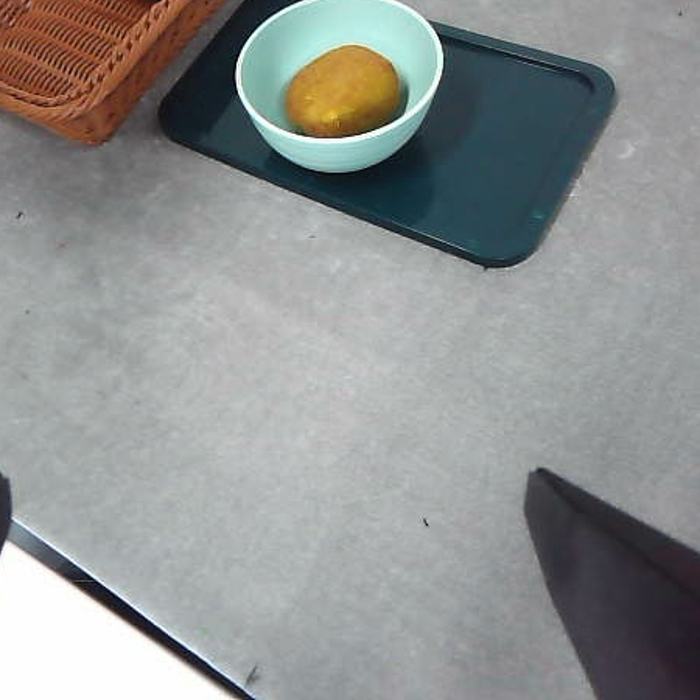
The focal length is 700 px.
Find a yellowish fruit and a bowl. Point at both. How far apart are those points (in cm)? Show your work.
Yellowish fruit: pixel (344, 92), depth ≈ 41.6 cm
Bowl: pixel (419, 80), depth ≈ 42.3 cm
Offset across the image ≈ 4.7 cm
Depth offset = 42.3 - 41.6 = 0.7 cm
Total distance = √(offset across the image² + depth offset²) = √(4.7² + 0.7²) = 4.8 cm
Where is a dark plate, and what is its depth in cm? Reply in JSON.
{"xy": [520, 140], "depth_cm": 43.5}
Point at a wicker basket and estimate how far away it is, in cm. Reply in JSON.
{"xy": [39, 47], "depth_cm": 52.5}
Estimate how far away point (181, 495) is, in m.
0.365
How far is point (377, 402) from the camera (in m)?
0.374
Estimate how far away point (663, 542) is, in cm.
9.4
